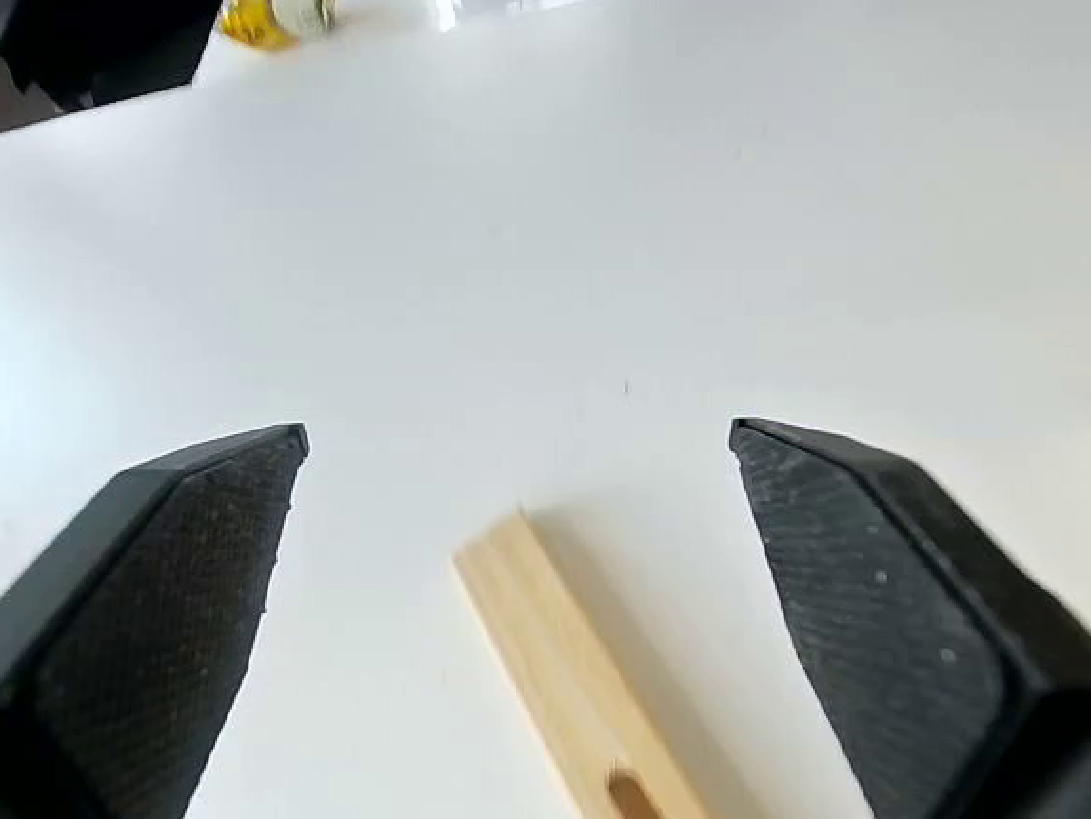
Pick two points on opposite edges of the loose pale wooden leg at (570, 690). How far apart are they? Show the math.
True size ≈ 3.4 cm
Opposite edges: (529, 715), (615, 663)
Size in the image = √((615 - 529)² + (715 - 663)²) = 100 px
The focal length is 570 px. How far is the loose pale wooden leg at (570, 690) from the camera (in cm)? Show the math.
Distance from the camera = focal length · true size / size in the image = 570 · 3.4 / 100 = 19.4 cm
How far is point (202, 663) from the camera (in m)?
0.069
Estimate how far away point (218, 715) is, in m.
0.073
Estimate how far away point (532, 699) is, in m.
0.192
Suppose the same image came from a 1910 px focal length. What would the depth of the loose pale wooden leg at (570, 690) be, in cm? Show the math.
Distance from the camera = focal length · true size / size in the image = 1910 · 3.4 / 100 = 64.9 cm
